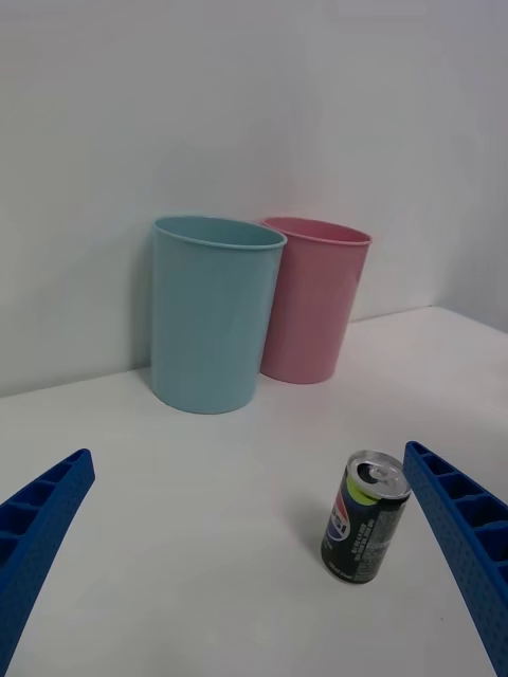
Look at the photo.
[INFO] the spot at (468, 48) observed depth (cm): 75.4
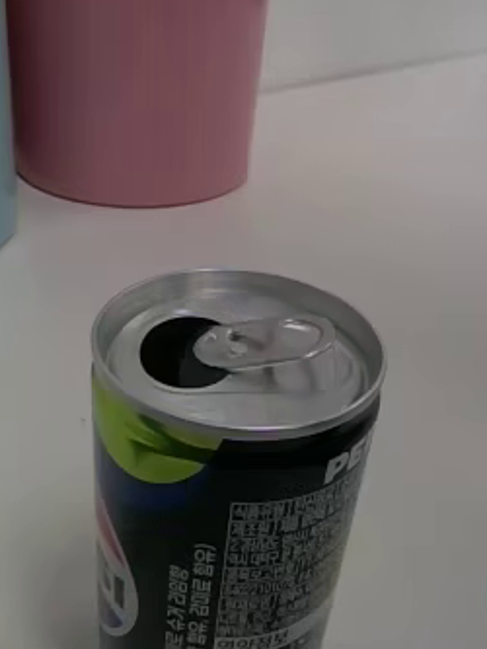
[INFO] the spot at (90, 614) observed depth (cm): 20.3
